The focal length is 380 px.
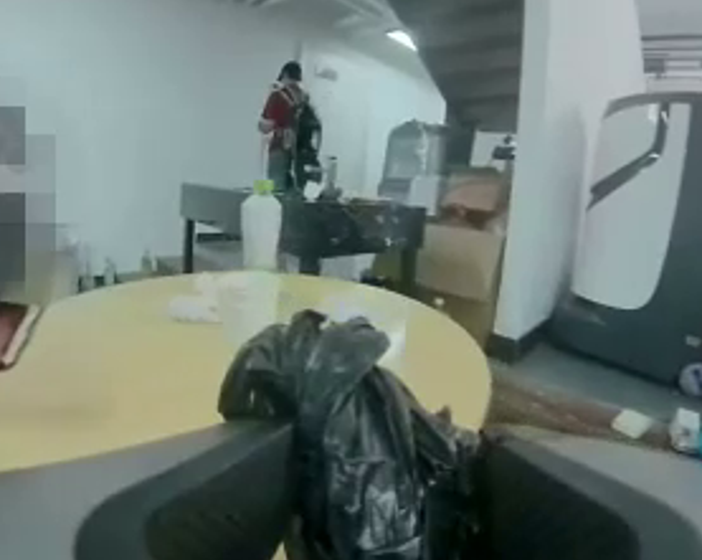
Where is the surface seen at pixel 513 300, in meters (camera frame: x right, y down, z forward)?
(0.588, 0.082, 1.331)

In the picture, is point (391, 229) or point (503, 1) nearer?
point (391, 229)

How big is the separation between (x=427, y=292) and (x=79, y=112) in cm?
267.3

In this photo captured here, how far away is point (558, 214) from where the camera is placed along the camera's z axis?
1.432m

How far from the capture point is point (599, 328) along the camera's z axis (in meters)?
1.292

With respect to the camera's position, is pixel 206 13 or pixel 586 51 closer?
pixel 586 51

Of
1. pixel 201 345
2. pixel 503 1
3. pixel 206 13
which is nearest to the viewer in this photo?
pixel 201 345

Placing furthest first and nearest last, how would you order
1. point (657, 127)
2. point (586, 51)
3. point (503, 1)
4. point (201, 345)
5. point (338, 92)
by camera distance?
point (338, 92) → point (503, 1) → point (586, 51) → point (657, 127) → point (201, 345)

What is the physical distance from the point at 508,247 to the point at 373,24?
311.0 cm

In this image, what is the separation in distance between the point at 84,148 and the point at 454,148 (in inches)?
102.81

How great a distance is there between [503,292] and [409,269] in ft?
1.184

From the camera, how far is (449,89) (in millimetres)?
2924

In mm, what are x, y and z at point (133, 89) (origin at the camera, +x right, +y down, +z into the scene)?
(-1666, -1376, 2501)

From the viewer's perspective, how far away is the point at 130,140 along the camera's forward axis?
260.5cm

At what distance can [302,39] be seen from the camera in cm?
326.7

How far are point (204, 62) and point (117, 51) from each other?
691 millimetres

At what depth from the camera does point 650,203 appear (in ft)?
3.617

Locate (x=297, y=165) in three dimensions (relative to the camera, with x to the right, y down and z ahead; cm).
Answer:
(-35.2, -73.2, 241.5)

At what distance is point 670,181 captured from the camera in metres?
1.035

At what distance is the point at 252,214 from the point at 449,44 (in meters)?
2.668

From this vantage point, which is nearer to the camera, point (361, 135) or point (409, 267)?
point (409, 267)

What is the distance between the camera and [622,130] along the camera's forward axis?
1.148 m

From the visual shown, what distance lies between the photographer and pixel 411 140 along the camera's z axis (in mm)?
2500
